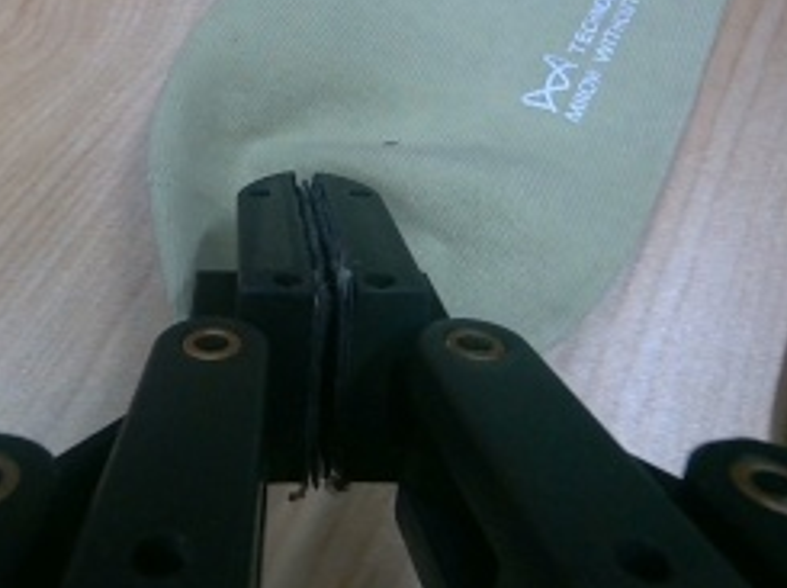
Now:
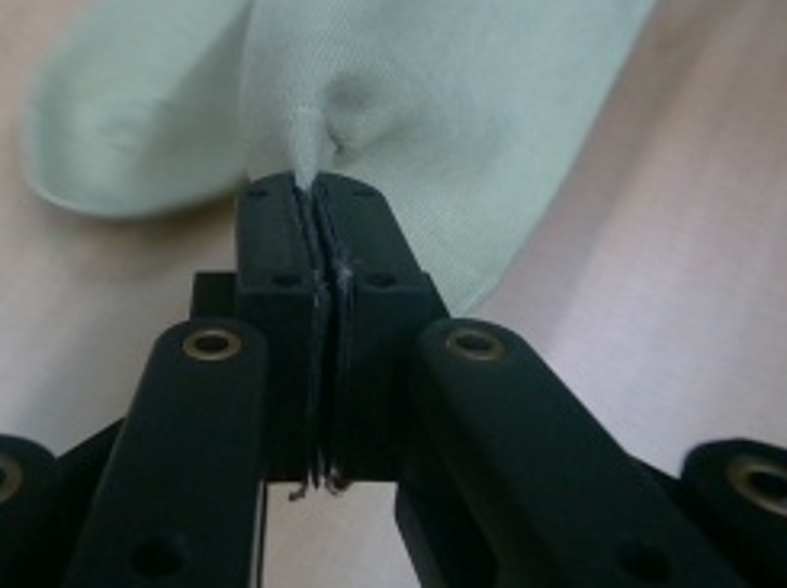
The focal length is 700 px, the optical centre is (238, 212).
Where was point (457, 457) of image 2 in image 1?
on the gripper
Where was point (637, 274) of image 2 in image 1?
out of view
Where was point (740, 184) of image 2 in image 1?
out of view
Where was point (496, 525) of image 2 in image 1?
on the gripper
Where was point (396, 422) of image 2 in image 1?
on the gripper
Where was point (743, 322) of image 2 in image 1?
out of view
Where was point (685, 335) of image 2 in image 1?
out of view
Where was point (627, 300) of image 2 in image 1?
out of view
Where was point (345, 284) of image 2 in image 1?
on the gripper
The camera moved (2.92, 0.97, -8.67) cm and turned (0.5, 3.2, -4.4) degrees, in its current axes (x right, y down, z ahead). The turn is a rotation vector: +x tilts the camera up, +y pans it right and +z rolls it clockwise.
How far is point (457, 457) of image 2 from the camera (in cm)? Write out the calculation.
Same point in image 1: it moves with the camera, so can't triangulate
Depth by eye ~ 6.4 cm
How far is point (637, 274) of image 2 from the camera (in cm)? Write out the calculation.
Same point in image 1: out of view, so can't triangulate
Depth by eye ~ 19.1 cm
